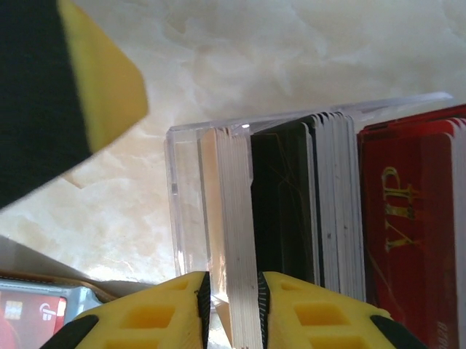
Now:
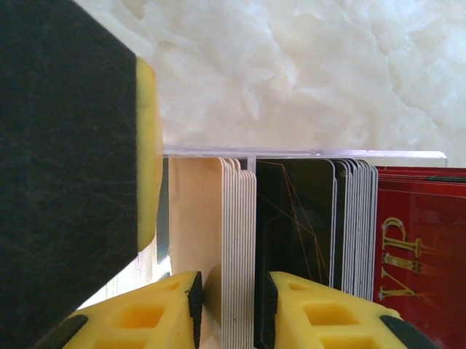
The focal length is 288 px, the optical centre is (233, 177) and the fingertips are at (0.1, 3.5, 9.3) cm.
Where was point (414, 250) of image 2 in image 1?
[407, 197]
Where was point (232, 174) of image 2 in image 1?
[224, 139]
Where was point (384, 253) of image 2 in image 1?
[386, 204]
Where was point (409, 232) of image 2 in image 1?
[402, 179]
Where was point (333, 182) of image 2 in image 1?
[307, 138]
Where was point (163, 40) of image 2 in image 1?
[201, 44]
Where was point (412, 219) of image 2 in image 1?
[404, 166]
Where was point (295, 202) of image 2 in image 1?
[290, 168]
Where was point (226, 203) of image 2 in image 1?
[222, 172]
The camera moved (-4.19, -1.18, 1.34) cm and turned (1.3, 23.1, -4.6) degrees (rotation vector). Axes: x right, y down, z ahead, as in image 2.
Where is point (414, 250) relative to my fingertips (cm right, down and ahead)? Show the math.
Match in image 1: (407, 197)
Lens distortion: small
With the camera's turn undone = (407, 197) rotated by (-1.3, -23.1, 4.6) degrees = (272, 208)
Disparity in x = 272 - 414 = -142 px
Pixels from centre = 272 - 233 = 39 px
Depth = (focal length * move right - pixels from centre * move ahead) / disparity = (288 * (-4.19) - 39 * 1.34) / (-142) = (-1206.72 - 52.26) / (-142) = -1258.98 / (-142) = 8.9 cm
Right of the camera = (x - centre x) * depth / focal length = (414 - 233) * 8.9 / 288 = 5.6 cm
Down from the camera = (y - centre y) * depth / focal length = (250 - 177) * 8.9 / 288 = 2.3 cm
Offset = (right, down, depth) - fingertips = (5.6, 2.3, 8.9) - (0.1, 3.5, 9.3) = (5.5, -1.2, -0.4) cm
Would closing now pinch that exact spot? no
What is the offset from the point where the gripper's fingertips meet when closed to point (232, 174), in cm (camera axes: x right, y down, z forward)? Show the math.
Match in image 1: (224, 139)
Lens distortion: small
With the camera's turn undone = (224, 139) rotated by (-1.3, -23.1, 4.6) degrees = (103, 137)
Disparity in x = 103 - 232 = -129 px
Pixels from centre = 103 - 233 = -130 px
Depth = (focal length * move right - pixels from centre * move ahead) / disparity = (288 * (-4.19) - (-130) * 1.34) / (-129) = (-1206.72 - (-174.2)) / (-129) = -1032.52 / (-129) = 8.0 cm
Right of the camera = (x - centre x) * depth / focal length = (232 - 233) * 8.0 / 288 = 0.0 cm
Down from the camera = (y - centre y) * depth / focal length = (174 - 177) * 8.0 / 288 = -0.1 cm
Offset = (right, down, depth) - fingertips = (0.0, -0.1, 8.0) - (0.1, 3.5, 9.3) = (-0.1, -3.6, -1.3) cm
Would closing now pinch that exact spot? no
